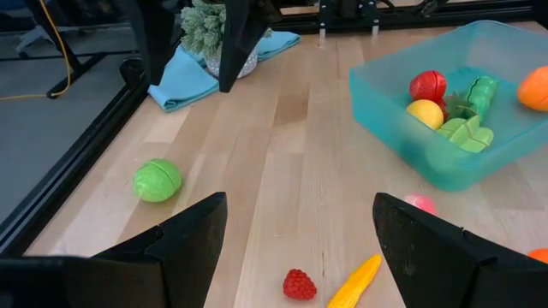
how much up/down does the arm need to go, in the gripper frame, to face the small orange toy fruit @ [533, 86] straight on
up: 2.2 centimetres
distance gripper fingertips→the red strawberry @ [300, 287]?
14.1 centimetres
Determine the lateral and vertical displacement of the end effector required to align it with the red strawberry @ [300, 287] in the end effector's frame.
right: 0.8 centimetres / down: 11.9 centimetres
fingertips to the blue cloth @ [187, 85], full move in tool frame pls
left: 16.5 centimetres / up: 0.9 centimetres / forward: 39.0 centimetres
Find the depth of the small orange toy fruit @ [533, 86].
33.2 centimetres
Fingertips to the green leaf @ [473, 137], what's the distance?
26.8 centimetres
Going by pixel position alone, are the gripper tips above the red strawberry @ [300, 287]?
yes
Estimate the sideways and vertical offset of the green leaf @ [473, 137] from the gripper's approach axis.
right: 19.5 centimetres / down: 2.4 centimetres
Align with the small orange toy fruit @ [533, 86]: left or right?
right
